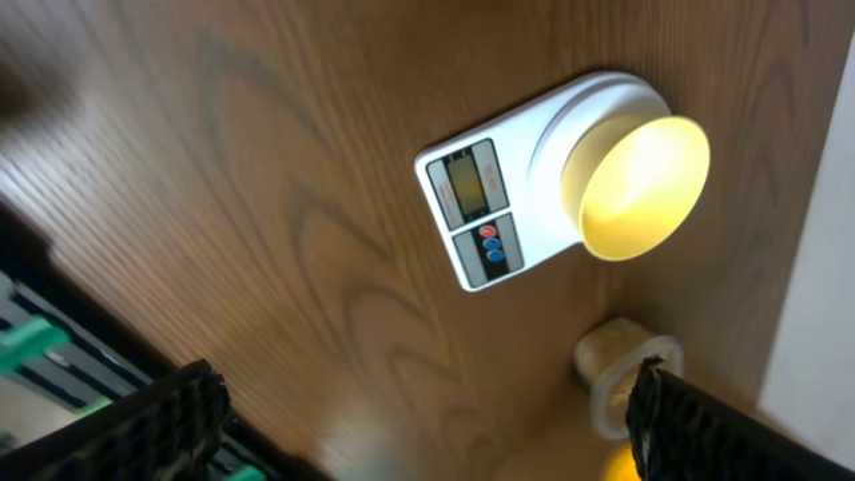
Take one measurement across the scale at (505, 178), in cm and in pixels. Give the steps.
True size ≈ 13.3 cm
Edge pixels: (537, 98), (600, 255)
Apparent size = √((600 − 537)² + (255 − 98)²) = 169 px
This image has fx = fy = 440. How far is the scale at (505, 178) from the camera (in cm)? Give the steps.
Distance = focal length × true size / apparent size = 440 × 13.3 / 169 = 34.6 cm
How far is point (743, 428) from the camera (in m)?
0.068
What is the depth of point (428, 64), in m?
0.304
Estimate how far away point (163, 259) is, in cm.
30.9
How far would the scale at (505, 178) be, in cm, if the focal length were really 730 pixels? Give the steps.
Distance = focal length × true size / apparent size = 730 × 13.3 / 169 = 57.4 cm
